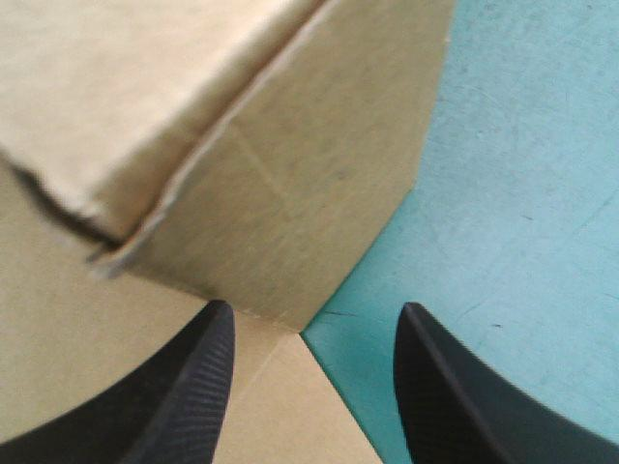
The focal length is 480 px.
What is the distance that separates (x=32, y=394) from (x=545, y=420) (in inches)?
10.84

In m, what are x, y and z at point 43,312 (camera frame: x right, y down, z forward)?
(-0.146, 0.057, 0.265)

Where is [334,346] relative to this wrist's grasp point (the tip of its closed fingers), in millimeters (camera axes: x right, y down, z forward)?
(12, 37, 120)

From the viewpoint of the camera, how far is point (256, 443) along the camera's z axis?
23.8cm

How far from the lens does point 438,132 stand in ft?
0.834

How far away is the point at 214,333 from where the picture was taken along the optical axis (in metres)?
0.100

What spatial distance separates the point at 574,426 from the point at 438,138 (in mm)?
198

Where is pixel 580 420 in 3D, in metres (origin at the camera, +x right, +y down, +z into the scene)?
(0.124, 0.097, 0.220)

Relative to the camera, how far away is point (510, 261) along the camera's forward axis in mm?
237

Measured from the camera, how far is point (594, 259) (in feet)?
0.761

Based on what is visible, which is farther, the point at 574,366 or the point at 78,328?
the point at 78,328

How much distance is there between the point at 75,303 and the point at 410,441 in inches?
8.57

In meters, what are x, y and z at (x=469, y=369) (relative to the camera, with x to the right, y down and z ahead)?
(0.029, 0.029, 0.087)

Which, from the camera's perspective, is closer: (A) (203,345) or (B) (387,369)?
(A) (203,345)

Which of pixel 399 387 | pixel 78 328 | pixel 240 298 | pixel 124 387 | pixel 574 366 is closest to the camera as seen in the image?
pixel 124 387

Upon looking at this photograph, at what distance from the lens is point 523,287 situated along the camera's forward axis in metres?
0.234

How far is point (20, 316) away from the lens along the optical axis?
26.6cm

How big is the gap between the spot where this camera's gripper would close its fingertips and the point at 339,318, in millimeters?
125

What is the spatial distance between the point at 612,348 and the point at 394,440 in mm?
110

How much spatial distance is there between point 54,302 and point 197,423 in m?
0.211

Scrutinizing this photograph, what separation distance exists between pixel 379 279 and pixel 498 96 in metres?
0.115

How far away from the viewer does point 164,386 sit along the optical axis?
79 millimetres

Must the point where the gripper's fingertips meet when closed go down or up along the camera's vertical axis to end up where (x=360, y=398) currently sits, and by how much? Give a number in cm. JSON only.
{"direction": "down", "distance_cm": 6.1}

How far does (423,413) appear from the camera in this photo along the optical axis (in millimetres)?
97

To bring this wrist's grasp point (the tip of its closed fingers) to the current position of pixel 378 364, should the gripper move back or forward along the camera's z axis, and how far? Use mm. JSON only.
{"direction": "forward", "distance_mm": 115}

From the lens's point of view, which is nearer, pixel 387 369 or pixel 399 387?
pixel 399 387

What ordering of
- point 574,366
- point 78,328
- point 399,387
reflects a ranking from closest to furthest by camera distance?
1. point 399,387
2. point 574,366
3. point 78,328
